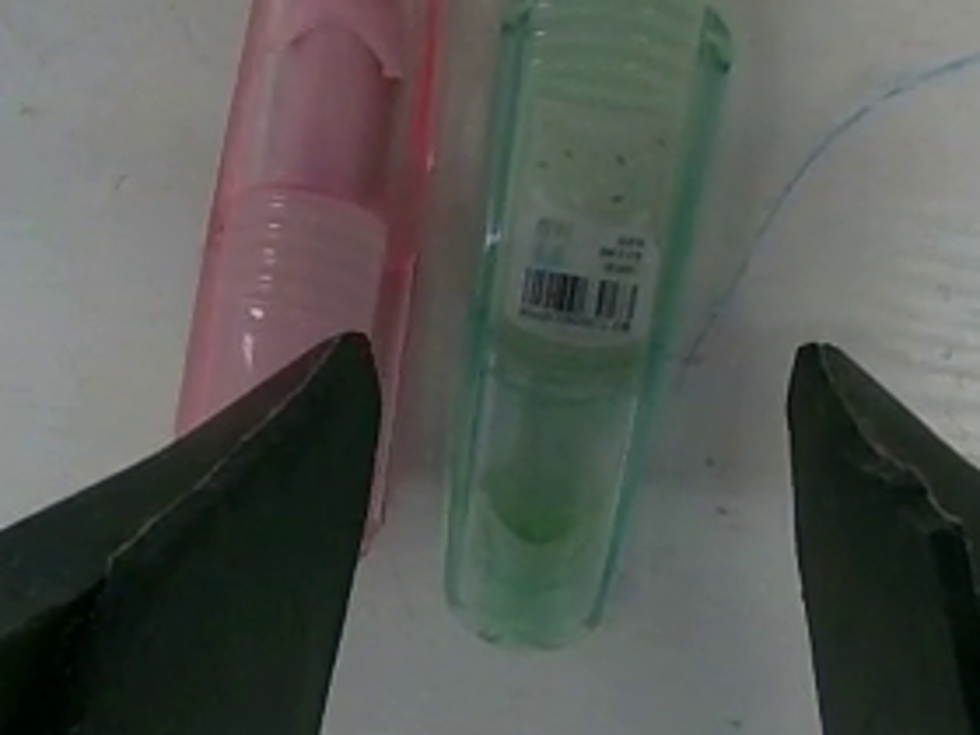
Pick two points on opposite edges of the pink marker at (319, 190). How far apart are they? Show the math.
True size ≈ 2.4 cm
Opposite edges: (218, 176), (422, 205)
Size in the image = sqrt((422 - 218)^2 + (205 - 176)^2) = 206 px
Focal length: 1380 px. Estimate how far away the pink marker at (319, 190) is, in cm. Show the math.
Distance from the camera = focal length * true size / size in the image = 1380 * 2.4 / 206 = 16.1 cm
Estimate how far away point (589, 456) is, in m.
0.17
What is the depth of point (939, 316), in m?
0.17
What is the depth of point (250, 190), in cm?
16.0
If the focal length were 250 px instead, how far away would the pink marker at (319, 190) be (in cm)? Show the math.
Distance from the camera = focal length * true size / size in the image = 250 * 2.4 / 206 = 2.9 cm
